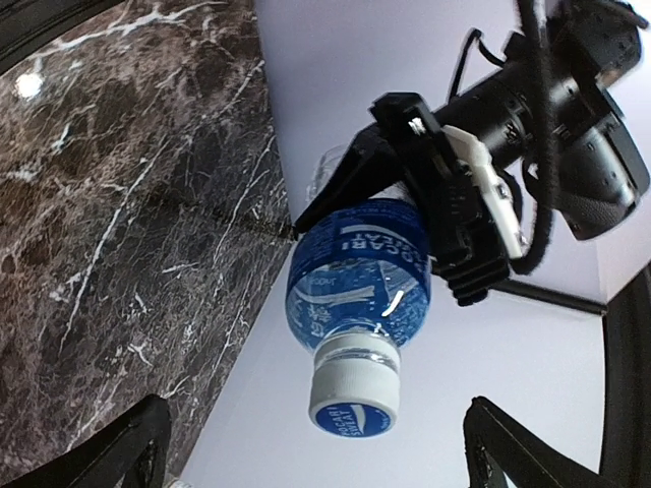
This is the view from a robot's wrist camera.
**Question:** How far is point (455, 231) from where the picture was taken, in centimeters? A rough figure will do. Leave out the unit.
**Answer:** 11

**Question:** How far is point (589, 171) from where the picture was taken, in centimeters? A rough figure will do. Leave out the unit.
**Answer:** 16

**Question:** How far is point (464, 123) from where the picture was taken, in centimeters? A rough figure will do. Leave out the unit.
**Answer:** 17

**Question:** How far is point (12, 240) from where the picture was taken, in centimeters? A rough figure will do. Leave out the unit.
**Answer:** 22

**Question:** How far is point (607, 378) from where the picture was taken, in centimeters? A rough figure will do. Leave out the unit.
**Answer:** 66

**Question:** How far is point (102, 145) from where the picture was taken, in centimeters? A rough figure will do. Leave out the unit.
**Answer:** 30

